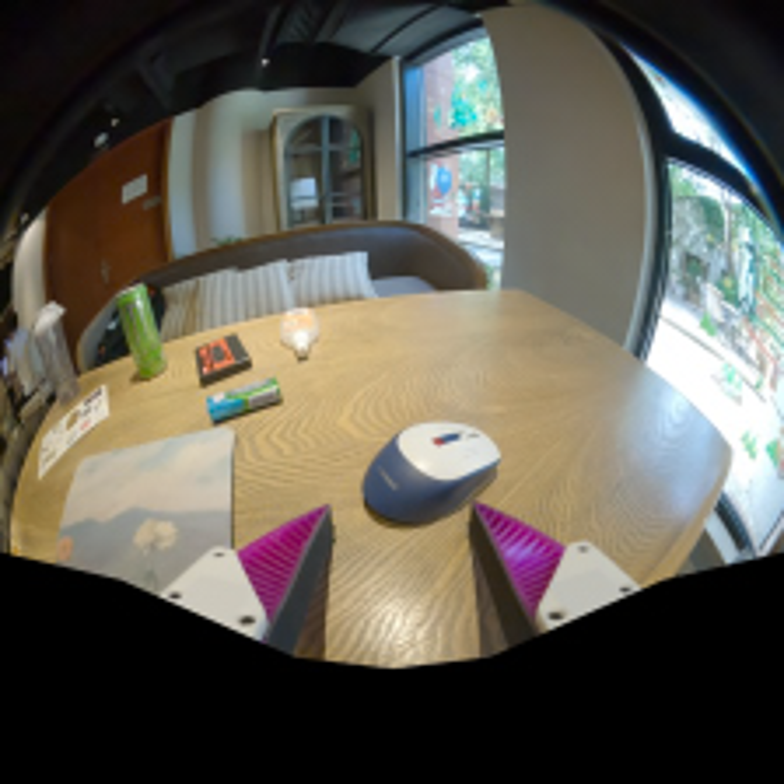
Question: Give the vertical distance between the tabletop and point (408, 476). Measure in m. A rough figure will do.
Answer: 0.03 m

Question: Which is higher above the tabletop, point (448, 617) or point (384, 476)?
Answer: point (384, 476)

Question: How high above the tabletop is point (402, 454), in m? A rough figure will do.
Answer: 0.04 m

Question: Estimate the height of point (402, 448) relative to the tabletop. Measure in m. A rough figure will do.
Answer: 0.04 m

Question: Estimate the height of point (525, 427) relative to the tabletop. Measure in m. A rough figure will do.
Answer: 0.00 m

